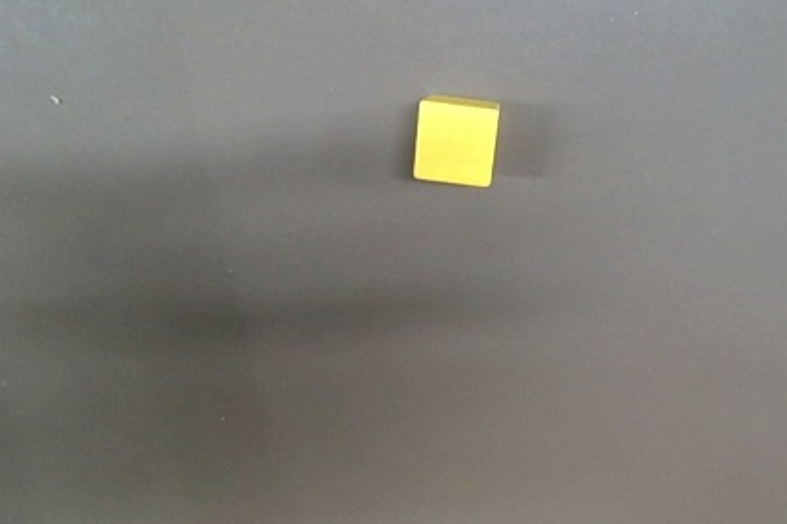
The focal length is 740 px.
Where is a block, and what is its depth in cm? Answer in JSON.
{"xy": [456, 136], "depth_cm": 46.9}
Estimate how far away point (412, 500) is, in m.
0.615
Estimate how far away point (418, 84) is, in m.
0.497
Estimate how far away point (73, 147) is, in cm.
51.8
